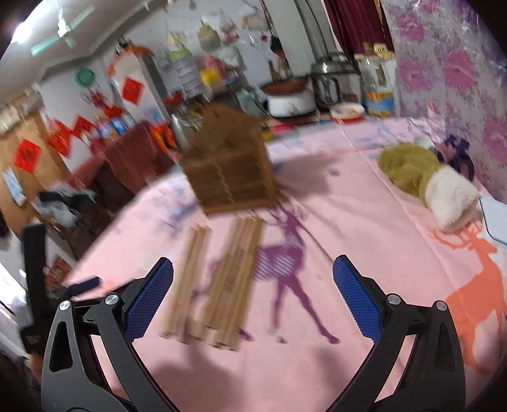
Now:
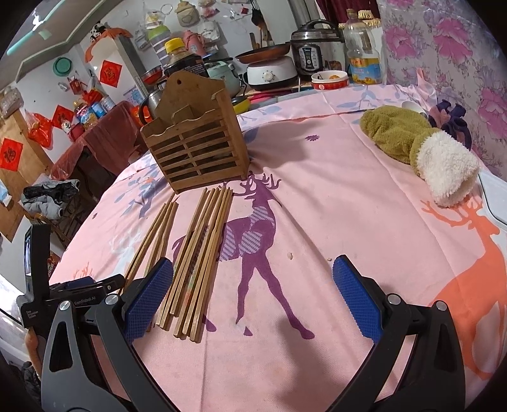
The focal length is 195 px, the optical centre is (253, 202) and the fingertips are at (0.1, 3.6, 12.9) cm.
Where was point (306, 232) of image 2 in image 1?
[331, 257]
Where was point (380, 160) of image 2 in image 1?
[393, 194]
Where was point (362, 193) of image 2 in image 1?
[378, 223]
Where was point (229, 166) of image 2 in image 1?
[260, 197]
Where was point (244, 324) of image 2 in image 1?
[278, 333]
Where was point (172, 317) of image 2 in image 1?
[210, 329]
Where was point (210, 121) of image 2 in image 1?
[245, 155]
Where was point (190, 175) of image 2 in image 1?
[224, 203]
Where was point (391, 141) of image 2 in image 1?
[403, 177]
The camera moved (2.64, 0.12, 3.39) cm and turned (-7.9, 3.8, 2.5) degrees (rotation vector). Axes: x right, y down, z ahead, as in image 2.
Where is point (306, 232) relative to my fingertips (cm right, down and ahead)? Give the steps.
Same point in image 1: (331, 257)
Lens distortion: too large to triangulate
Depth ~ 18.9 cm
Right of the camera = (x - centre x) * depth / focal length = (306 - 253) * 18.9 / 195 = 5.1 cm
Down from the camera = (y - centre y) * depth / focal length = (232 - 202) * 18.9 / 195 = 2.9 cm
From the fingertips = (right, down, depth) - fingertips = (5.1, 2.9, 18.9) - (0.1, 3.6, 12.9) = (5.0, -0.7, 6.0) cm
Would the fingertips close on that exact spot? no
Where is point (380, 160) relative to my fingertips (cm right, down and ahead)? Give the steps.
Same point in image 1: (393, 194)
Lens distortion: too large to triangulate
Depth ~ 22.6 cm
Right of the camera ~ 17.6 cm
Down from the camera ~ -5.8 cm
From the fingertips = (right, down, depth) - fingertips = (17.6, -5.8, 22.6) - (0.1, 3.6, 12.9) = (17.5, -9.4, 9.7) cm
Would the fingertips close on that exact spot? no
